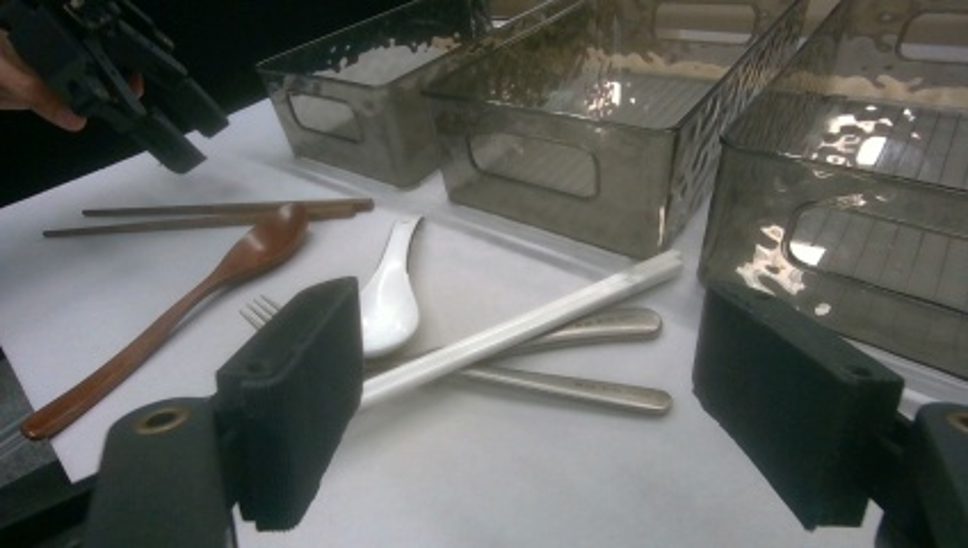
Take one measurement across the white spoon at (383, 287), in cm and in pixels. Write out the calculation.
Real span ≈ 2.5 cm
Edge pixels: (366, 287), (412, 288)
Span in the image = √((412 - 366)² + (288 - 287)²) = 46 px
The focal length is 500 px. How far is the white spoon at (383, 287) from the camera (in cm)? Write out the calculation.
Depth = focal length × real span / span in the image = 500 × 2.5 / 46 = 27.2 cm
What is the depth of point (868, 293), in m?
0.190
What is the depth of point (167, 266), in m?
0.328
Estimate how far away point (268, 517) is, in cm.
7.1
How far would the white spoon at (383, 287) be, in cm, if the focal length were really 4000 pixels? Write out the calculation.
Depth = focal length × real span / span in the image = 4000 × 2.5 / 46 = 217.4 cm
